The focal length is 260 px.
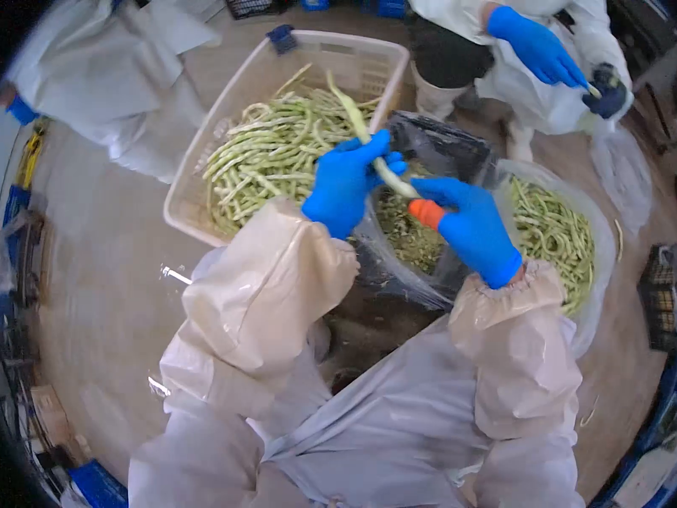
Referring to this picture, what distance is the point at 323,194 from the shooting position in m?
0.25

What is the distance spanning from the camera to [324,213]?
244 millimetres

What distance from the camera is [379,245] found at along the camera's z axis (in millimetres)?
520

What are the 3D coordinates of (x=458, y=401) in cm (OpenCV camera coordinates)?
(17.7, 22.3, 31.3)

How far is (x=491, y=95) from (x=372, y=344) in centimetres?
78.7

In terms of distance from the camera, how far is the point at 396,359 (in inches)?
15.95

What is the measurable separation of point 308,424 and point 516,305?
331 mm

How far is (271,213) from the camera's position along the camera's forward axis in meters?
0.22

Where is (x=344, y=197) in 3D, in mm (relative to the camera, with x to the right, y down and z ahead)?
(6, -56, 253)

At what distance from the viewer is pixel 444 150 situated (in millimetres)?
589

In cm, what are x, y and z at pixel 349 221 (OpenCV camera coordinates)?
(1.1, -3.3, 26.2)

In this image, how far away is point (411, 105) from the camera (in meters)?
0.70

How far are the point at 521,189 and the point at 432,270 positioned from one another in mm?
389

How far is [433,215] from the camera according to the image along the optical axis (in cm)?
25.2

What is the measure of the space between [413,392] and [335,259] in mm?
261

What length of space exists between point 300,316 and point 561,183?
854 mm

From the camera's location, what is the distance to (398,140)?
56.7cm
